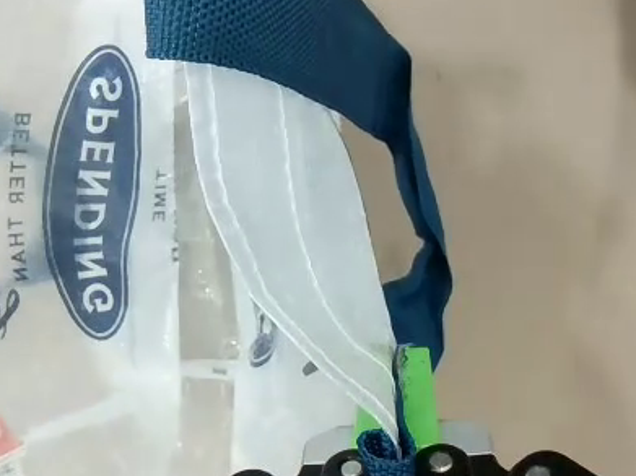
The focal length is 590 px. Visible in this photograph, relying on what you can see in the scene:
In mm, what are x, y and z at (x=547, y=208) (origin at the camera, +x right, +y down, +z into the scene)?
(124, -16, 305)

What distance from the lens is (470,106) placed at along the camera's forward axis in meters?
0.315

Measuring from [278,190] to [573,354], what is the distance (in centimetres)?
25.5

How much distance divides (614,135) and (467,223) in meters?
0.095

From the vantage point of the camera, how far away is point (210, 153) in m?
0.101

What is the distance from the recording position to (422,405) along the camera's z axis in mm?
123

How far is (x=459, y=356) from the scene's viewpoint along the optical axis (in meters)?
0.323

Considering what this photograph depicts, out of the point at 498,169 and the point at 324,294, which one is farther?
the point at 498,169

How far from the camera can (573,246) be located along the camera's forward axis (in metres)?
0.302

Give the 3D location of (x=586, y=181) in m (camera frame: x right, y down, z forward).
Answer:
(0.145, -0.031, 0.298)

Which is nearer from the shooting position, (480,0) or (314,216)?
(314,216)

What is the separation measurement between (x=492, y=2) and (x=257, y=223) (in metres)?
0.261

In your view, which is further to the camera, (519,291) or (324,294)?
(519,291)

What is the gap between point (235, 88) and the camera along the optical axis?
100 millimetres

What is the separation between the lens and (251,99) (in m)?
0.103

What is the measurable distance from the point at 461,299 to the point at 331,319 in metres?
0.219

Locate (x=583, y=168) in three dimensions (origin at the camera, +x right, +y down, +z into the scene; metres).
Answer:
(0.143, -0.038, 0.298)

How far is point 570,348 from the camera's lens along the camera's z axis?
0.305 metres

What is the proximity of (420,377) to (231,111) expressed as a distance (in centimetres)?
6.9

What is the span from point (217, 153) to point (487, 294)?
0.812 feet

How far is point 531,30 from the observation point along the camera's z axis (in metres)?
0.302
